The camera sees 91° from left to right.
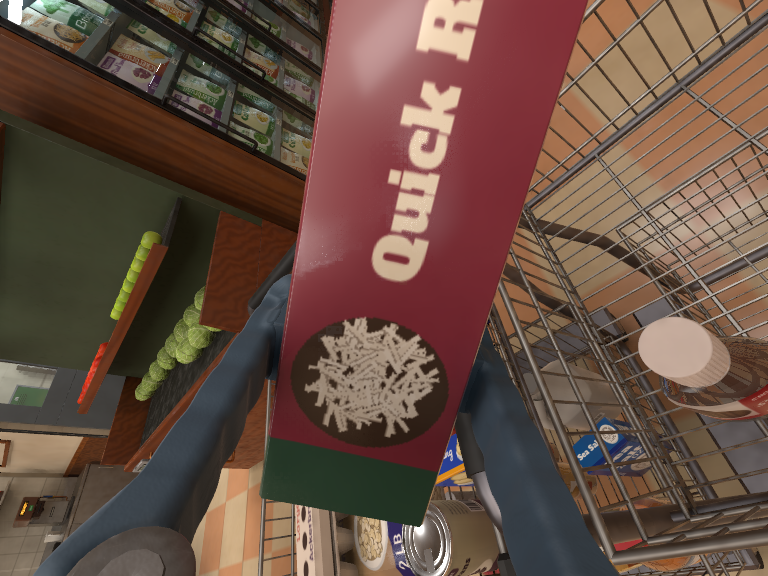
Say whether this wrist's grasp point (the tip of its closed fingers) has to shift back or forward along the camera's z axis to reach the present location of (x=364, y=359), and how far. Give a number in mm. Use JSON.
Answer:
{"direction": "back", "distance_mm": 51}

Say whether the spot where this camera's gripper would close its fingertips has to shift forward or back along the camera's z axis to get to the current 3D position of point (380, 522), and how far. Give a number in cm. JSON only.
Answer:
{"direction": "forward", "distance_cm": 40.1}

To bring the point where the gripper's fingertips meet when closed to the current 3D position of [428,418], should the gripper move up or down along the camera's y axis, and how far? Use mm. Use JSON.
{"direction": "down", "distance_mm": 28}

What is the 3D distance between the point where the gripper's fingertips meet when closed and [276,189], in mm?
1941

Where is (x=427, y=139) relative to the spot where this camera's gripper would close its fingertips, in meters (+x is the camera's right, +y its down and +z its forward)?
(0.015, -0.058, -0.071)

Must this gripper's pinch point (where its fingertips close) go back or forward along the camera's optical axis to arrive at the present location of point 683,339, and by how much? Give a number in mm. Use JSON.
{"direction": "forward", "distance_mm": 76}

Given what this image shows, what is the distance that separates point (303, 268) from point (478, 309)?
2.20 inches

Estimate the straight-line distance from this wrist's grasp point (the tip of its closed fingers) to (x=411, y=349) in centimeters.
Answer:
5.4

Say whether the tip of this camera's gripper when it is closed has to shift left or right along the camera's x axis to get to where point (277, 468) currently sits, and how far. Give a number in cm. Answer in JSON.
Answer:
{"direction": "left", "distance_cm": 3.5}

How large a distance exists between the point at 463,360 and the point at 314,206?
0.068 m

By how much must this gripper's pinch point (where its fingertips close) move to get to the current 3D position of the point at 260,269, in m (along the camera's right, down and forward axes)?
(-0.557, -0.101, 1.542)

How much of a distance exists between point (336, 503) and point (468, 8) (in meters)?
0.164

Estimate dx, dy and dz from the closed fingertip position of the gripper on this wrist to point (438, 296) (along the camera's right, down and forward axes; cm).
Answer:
(2.0, -1.4, -5.8)

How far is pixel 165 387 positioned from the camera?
2.553 m

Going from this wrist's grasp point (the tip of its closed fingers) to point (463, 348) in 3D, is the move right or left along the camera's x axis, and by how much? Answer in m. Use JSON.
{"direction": "right", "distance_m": 0.029}

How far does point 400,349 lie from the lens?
12.4 cm

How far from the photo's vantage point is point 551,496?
0.091m

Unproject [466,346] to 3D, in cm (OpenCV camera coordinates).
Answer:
(2.7, 1.9, 12.3)

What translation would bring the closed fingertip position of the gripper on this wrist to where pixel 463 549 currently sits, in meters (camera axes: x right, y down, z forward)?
(0.100, 0.300, 0.284)

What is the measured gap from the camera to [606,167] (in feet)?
1.857
